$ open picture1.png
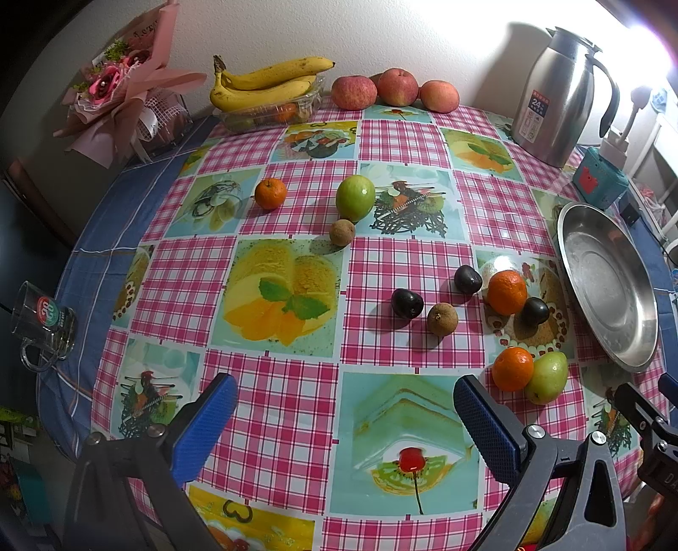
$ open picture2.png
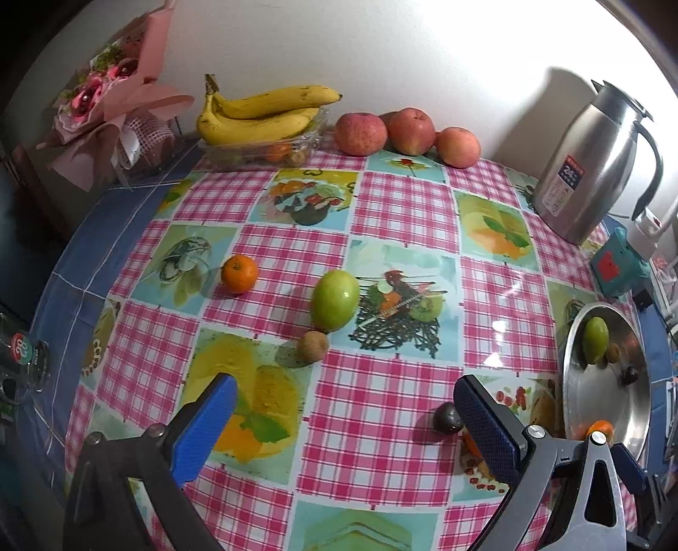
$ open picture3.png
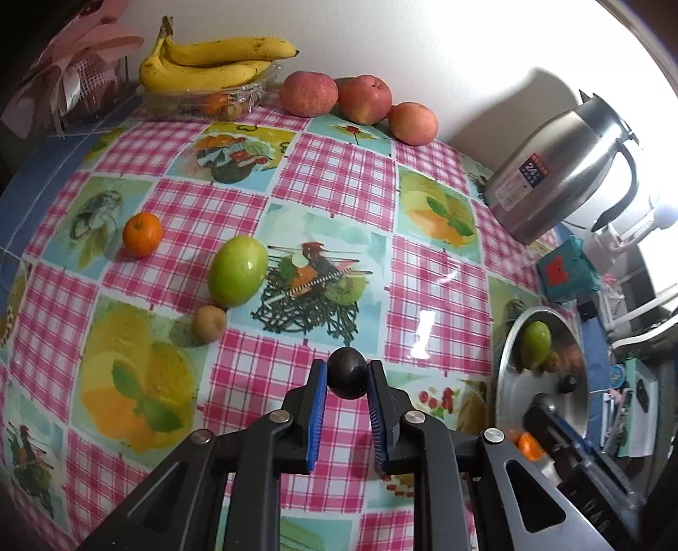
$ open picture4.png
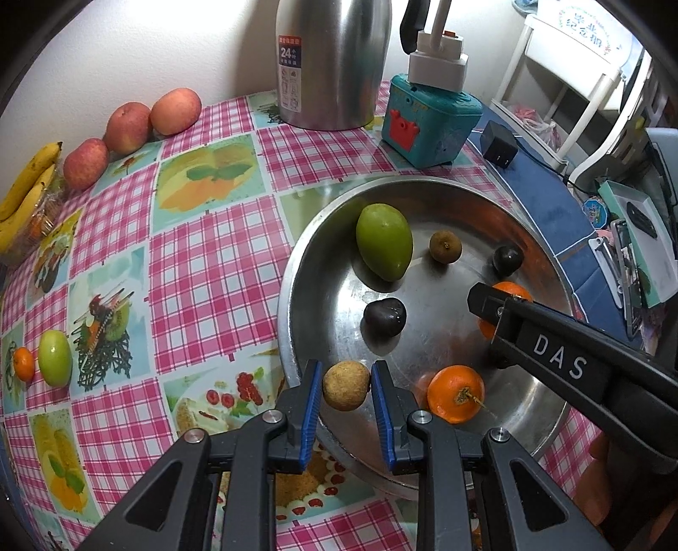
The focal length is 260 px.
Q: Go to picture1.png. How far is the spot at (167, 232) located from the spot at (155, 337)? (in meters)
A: 0.142
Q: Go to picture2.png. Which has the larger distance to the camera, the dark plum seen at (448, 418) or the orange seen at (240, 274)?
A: orange
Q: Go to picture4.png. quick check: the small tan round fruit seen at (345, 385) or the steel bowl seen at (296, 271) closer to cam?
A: small tan round fruit
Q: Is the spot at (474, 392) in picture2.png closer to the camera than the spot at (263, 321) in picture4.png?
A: yes
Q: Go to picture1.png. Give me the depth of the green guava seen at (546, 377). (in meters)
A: 0.152
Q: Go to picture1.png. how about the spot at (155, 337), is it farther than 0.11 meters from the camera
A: yes
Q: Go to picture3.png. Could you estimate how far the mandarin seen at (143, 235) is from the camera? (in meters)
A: 0.151
